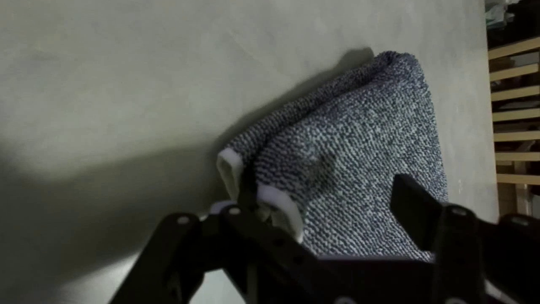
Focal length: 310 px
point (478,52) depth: 56 centimeters
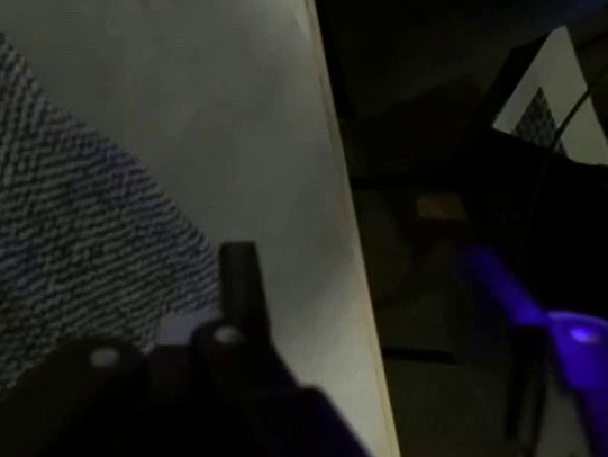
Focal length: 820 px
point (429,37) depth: 48 centimeters
